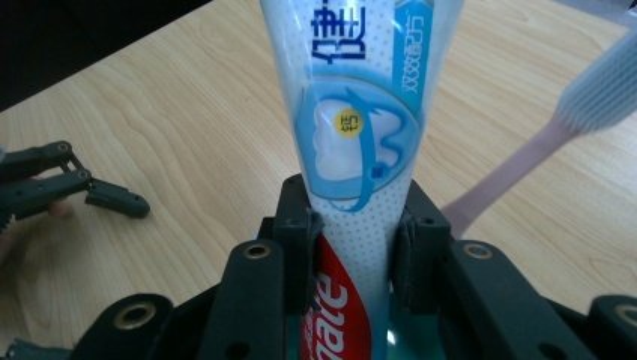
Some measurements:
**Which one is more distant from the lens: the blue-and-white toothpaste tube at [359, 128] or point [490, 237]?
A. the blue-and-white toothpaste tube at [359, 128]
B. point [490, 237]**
B.

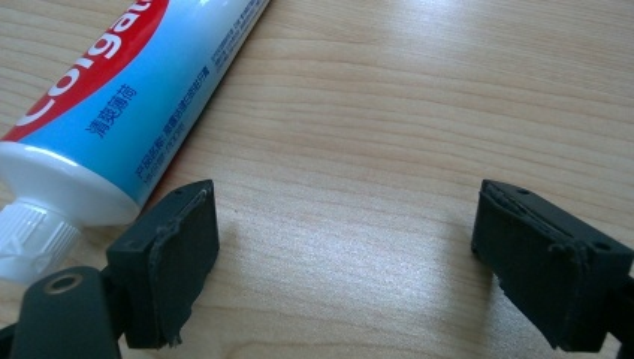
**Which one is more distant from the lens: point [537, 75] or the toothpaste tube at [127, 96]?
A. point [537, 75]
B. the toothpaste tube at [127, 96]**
A.

